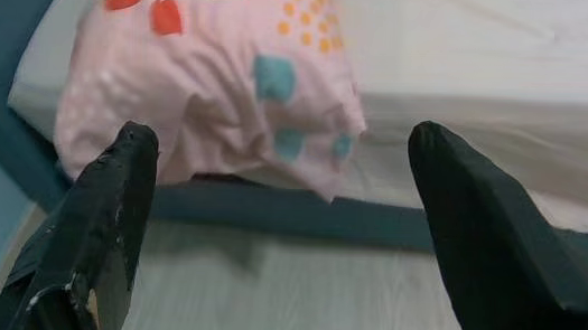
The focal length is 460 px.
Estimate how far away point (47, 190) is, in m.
0.887
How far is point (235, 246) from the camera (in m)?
0.900
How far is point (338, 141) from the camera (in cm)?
50.7
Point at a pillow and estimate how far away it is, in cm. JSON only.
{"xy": [211, 44], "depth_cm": 47.5}
